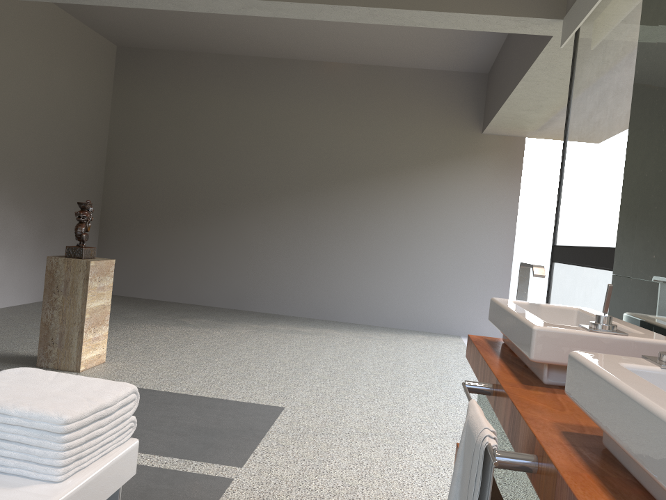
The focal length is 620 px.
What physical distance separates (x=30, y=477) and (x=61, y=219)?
19.8ft

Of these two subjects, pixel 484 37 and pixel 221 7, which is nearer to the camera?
pixel 221 7

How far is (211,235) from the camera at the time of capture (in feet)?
24.2

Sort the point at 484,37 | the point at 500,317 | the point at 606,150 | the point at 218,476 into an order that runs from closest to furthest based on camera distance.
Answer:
the point at 500,317, the point at 218,476, the point at 606,150, the point at 484,37

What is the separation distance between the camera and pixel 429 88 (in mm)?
7039

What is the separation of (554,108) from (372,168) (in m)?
2.31

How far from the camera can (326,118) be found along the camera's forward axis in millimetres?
7186

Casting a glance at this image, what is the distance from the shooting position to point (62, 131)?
21.4 feet

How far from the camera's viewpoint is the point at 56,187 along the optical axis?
21.4 ft

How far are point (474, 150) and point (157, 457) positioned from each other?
210 inches

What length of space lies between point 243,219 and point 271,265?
2.10 feet

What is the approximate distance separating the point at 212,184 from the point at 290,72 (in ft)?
5.30

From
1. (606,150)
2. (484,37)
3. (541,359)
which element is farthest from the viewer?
(484,37)

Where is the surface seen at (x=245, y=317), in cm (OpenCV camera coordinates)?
(-96, 74, 681)

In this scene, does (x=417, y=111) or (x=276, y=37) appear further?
(x=417, y=111)

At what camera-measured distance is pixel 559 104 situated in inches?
207

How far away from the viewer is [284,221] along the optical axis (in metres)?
7.26

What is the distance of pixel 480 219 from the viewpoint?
700cm

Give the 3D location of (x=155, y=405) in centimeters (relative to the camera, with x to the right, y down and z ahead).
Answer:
(-96, 84, 335)

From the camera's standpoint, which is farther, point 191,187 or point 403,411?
point 191,187

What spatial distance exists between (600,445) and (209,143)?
6.76 metres

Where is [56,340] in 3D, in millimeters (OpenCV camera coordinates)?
(-1722, 566, 3874)

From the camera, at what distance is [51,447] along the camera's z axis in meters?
1.18
